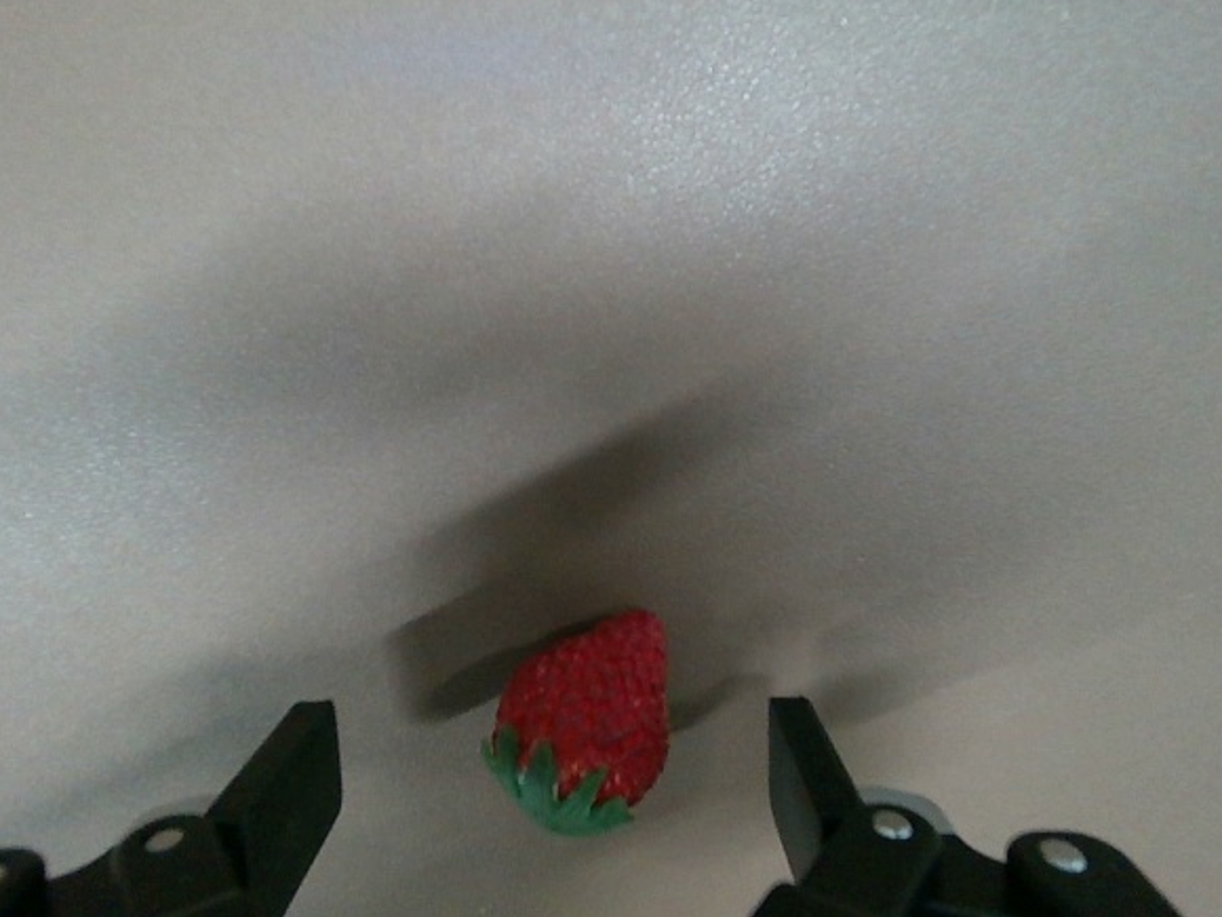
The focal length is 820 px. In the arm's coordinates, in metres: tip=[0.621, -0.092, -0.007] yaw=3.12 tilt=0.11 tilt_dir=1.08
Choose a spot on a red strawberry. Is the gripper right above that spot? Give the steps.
Red strawberry: at (576, 747)
Spot straight below the gripper: (554, 719)
Error right in the picture ≈ 0.007 m
Error up in the picture ≈ 0.009 m (measured parallel to the ground, though from here the point appears below the landing spot)
Picture right, in the arm's axes = (cos(yaw), sin(yaw)) = (cos(3.12), sin(3.12)) = (-1.000, 0.022)
Picture up, in the arm's axes = (-sin(yaw), cos(yaw)) = (-0.022, -1.000)
Move = error right * picture right + error up * picture up = 0.007 * (-1.000, 0.022) + 0.009 * (-0.022, -1.000) = (-0.007, -0.009) m
New position = tip + move = (0.621, -0.092) + (-0.007, -0.009) = (0.614, -0.101) m
Length of the move = sqrt((-0.007)^2 + (-0.009)^2) = 0.011 m
Lined up (within 0.02 m)? 0.011 < 0.02, so yes
